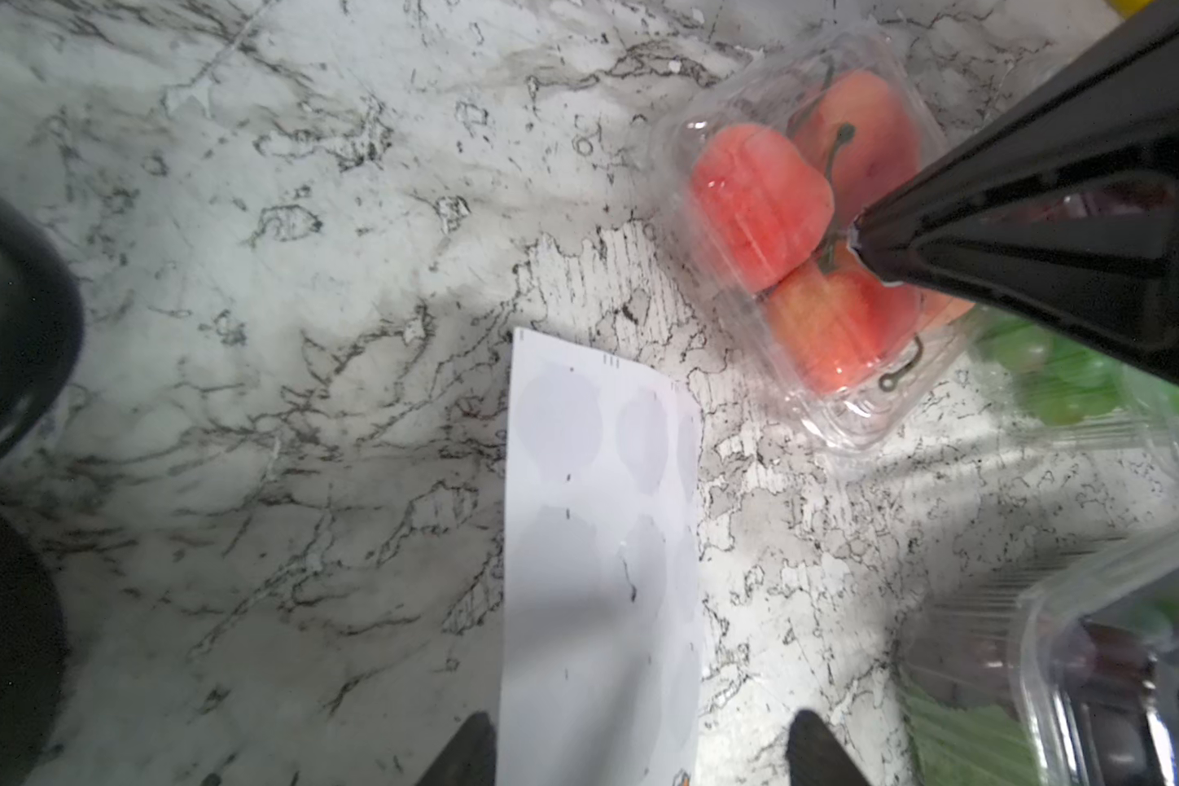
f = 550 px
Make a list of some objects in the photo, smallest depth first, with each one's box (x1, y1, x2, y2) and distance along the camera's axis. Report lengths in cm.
red apple: [690, 124, 835, 293], 13.8 cm
clear plastic grape container: [646, 29, 971, 454], 13.8 cm
red apple: [764, 242, 920, 395], 14.0 cm
red apple: [916, 289, 974, 332], 15.5 cm
green grape: [1064, 384, 1120, 417], 18.4 cm
green grape: [1016, 375, 1086, 427], 20.6 cm

